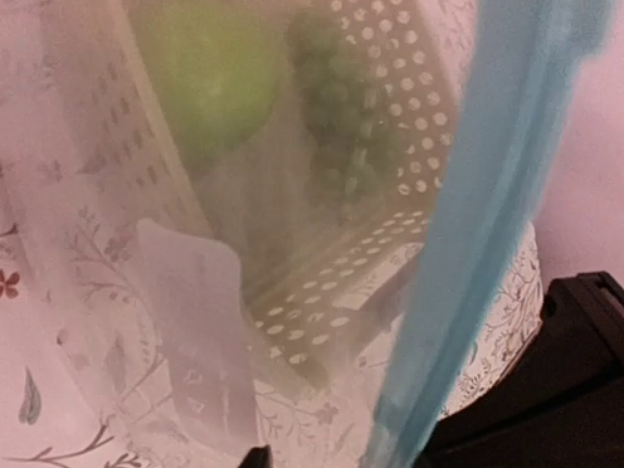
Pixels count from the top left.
[request] Give me the range from the camera to the spot at pixel (87,214). Answer in a sentence.
[reply] The spot at pixel (87,214) has a depth from the camera of 7.3 in.
[request] In this picture, how far from the camera is the spot at pixel (403,464)? Answer in a sentence.
[reply] The spot at pixel (403,464) is at a depth of 3.3 in.
[request] Would the spot at pixel (8,267) be farther from the viewpoint than the spot at pixel (189,200)? (Y/N)
[reply] N.
[request] Depth check: which is nearer the camera, the spot at pixel (313,355) or the spot at pixel (564,332)? Answer in a sentence.
[reply] The nearer to the camera, of the spot at pixel (313,355) and the spot at pixel (564,332), is the spot at pixel (564,332).
[request] What's the range from the camera to the spot at pixel (164,300)? Answer in a sentence.
[reply] The spot at pixel (164,300) lies at roughly 8.1 in from the camera.
[request] what is distance between the spot at pixel (189,200) and the spot at pixel (564,332)
Answer in a sentence.
[reply] As the crow flies, the spot at pixel (189,200) to the spot at pixel (564,332) is 7.3 in.
